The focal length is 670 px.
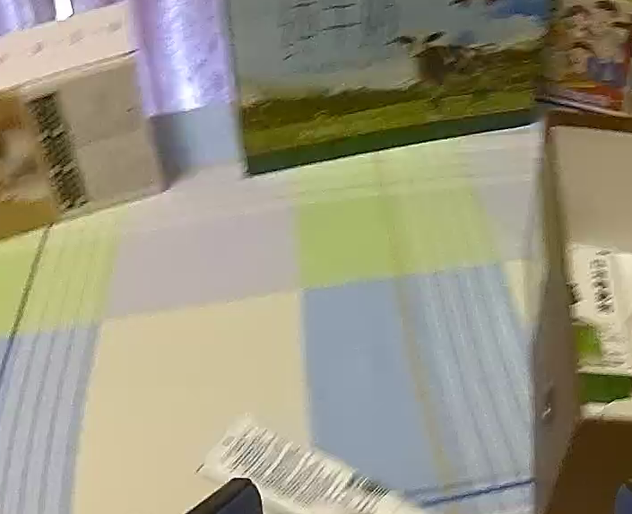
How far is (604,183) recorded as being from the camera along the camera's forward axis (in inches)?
17.00

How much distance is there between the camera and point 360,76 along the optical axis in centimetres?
53.7

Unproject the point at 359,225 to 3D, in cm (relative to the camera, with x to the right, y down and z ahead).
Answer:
(3.3, -2.4, 51.6)

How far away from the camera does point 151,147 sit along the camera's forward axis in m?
0.537

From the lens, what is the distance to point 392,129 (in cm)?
57.9

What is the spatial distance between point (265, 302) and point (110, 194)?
0.617ft

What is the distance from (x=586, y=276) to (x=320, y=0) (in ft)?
0.924

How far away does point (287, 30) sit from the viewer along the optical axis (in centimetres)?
49.4

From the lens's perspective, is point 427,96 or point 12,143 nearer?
point 12,143

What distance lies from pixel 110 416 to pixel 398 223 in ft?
0.839

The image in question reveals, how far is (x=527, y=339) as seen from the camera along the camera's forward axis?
416 millimetres

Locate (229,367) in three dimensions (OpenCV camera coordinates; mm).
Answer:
(-56, 69, 421)

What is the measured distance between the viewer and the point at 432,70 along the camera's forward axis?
0.549m

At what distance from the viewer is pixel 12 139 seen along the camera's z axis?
486 millimetres

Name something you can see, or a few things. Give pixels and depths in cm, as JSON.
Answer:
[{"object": "tube", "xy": [316, 479], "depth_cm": 34.7}]

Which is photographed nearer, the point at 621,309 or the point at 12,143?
the point at 621,309

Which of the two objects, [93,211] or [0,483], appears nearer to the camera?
[0,483]

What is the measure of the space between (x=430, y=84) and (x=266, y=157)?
0.498ft
